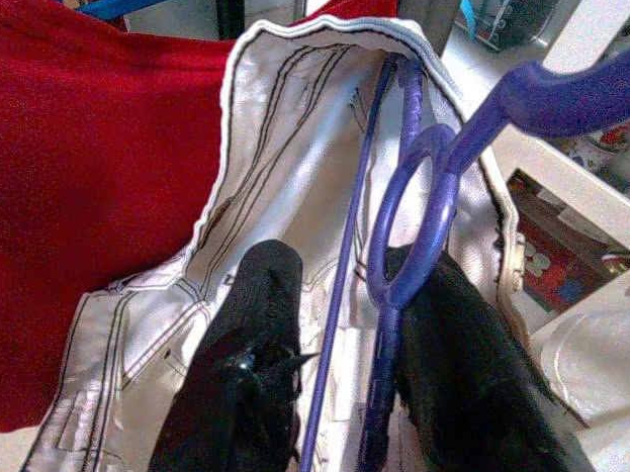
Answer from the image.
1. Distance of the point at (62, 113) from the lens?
About 7 inches.
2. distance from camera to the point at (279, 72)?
About 6 inches.
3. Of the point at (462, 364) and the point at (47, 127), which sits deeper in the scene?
The point at (47, 127).
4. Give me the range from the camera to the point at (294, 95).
About 6 inches.
